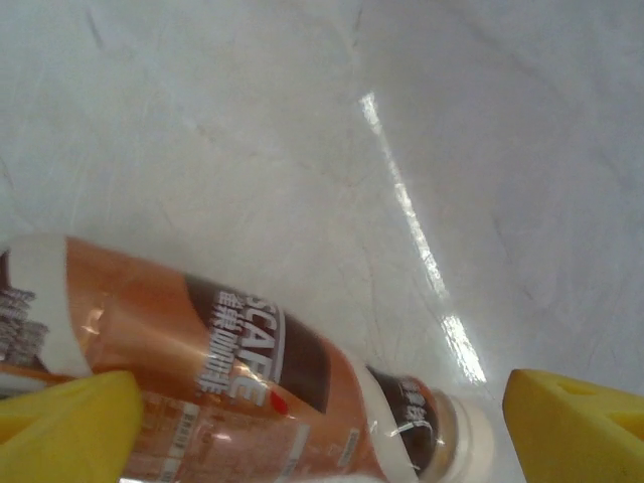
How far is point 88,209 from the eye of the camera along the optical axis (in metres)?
0.137

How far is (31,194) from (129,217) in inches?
1.24

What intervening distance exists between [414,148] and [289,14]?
3.02 inches

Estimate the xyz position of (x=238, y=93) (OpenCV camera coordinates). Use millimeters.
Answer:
(-30, -58, 154)

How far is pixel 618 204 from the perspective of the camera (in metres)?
0.214

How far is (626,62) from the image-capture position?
0.217 meters

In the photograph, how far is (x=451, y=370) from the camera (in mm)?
180

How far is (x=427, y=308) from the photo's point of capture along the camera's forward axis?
176 mm

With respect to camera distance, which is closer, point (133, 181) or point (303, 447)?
point (303, 447)

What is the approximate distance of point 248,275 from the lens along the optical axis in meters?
0.153

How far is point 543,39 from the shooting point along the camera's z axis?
0.200 meters

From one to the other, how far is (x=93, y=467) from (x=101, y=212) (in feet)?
0.292

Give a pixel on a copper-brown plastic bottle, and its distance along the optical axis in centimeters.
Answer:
(231, 372), 9.3 centimeters

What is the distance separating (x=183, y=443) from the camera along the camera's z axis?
91 mm

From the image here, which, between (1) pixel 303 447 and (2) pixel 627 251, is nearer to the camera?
(1) pixel 303 447

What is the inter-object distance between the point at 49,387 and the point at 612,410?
0.350 ft

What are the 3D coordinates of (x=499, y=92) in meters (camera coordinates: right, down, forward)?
(0.090, -0.074, 0.192)

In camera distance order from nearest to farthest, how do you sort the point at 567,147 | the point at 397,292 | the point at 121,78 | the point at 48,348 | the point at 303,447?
the point at 48,348 < the point at 303,447 < the point at 121,78 < the point at 397,292 < the point at 567,147
